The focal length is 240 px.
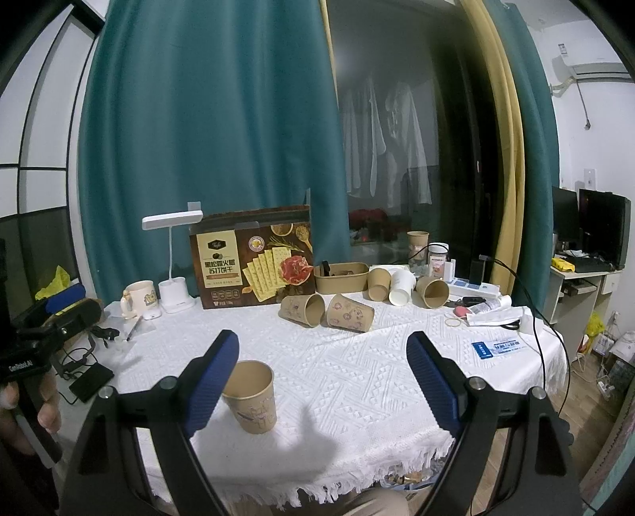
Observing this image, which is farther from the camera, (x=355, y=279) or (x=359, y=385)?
(x=355, y=279)

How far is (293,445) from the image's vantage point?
24.7 cm

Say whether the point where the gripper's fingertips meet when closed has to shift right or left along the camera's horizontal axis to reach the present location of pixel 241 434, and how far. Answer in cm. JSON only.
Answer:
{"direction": "left", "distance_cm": 10.8}

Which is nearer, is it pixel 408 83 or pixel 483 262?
pixel 483 262

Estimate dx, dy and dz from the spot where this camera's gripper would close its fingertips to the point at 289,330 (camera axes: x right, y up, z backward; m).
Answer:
(-0.070, -0.110, -0.403)

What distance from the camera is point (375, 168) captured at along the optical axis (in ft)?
4.437

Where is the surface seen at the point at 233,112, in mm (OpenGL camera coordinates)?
(-260, 460, -594)

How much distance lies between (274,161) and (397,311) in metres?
0.564

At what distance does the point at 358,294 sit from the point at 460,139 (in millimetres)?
1036

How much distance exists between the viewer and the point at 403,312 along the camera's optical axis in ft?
1.857

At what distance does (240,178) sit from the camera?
0.671 m

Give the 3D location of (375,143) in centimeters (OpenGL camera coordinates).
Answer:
(33.0, 73.6, -131.3)

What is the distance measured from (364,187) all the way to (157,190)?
42.89 inches

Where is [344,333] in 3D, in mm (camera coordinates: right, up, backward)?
(51, -145, -509)

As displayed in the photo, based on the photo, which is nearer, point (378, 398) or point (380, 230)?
point (378, 398)

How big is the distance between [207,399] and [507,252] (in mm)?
1154

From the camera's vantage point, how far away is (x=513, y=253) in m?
0.840

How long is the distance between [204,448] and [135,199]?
2.443 ft

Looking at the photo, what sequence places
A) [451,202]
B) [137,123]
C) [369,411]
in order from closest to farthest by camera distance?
[369,411]
[137,123]
[451,202]

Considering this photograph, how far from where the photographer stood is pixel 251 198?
0.703m

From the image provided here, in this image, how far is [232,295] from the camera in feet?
2.124

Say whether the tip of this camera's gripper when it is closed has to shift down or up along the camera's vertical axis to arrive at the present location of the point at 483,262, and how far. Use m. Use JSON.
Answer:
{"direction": "up", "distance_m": 0.045}

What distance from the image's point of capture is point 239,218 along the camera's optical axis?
0.598 meters

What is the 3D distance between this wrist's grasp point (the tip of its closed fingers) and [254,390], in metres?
0.239

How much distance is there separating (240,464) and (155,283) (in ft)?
2.286

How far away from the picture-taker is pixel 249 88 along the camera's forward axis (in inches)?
23.14

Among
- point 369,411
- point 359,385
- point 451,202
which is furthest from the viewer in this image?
point 451,202
